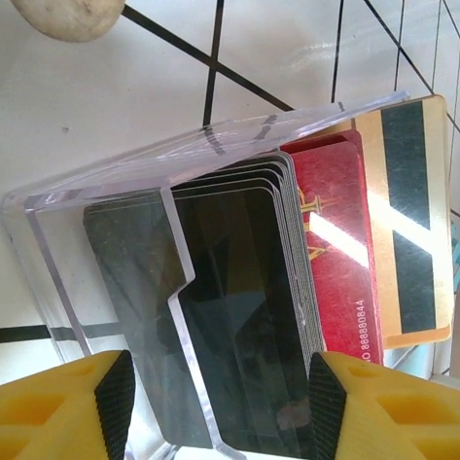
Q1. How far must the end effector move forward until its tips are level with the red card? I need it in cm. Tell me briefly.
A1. 4.2 centimeters ahead.

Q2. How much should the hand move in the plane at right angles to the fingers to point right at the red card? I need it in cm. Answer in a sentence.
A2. Go 3.2 centimeters right and 3.7 centimeters up.

